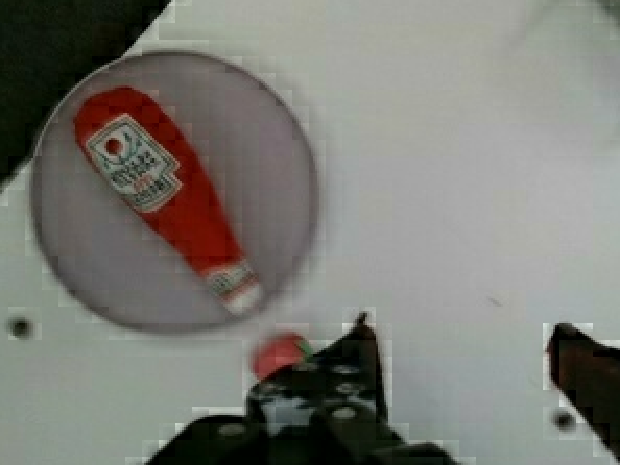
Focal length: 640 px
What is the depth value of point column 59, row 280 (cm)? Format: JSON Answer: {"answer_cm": 46.0}
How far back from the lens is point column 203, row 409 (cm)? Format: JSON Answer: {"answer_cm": 45.5}
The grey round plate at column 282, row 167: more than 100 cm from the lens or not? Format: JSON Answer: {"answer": false}
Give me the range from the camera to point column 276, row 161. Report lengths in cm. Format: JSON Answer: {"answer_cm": 45.5}
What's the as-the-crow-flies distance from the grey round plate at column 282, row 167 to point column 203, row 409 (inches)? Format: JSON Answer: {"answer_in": 7.0}
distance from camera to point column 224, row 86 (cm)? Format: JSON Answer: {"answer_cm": 45.6}
